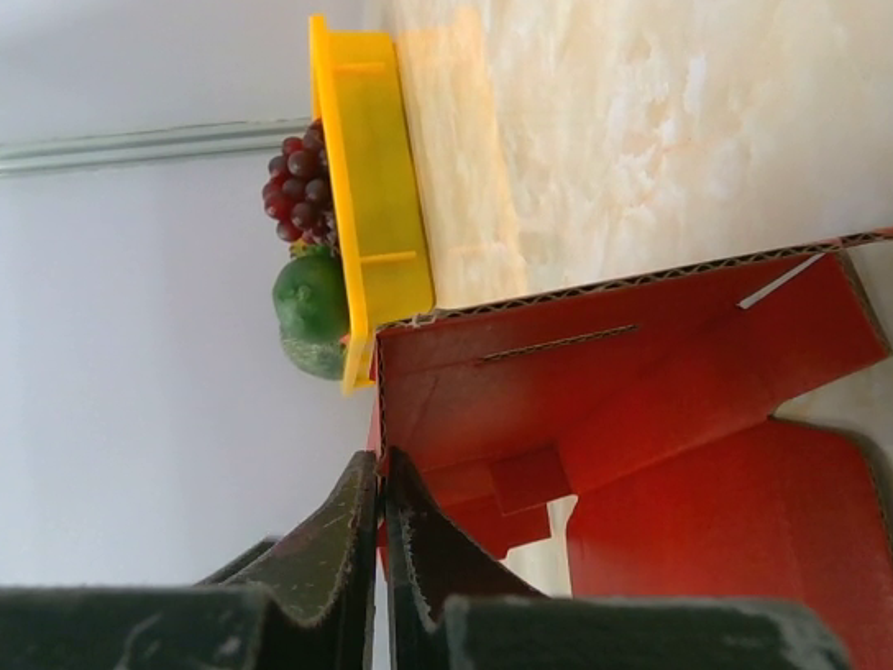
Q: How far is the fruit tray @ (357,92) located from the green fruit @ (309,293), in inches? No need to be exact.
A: Roughly 6 in in a straight line.
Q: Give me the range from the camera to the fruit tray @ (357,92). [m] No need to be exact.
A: Estimated at 0.47 m.
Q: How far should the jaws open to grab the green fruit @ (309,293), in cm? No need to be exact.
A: It measures about 5 cm.
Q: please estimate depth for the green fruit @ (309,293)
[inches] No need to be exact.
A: Estimated at 17 in.
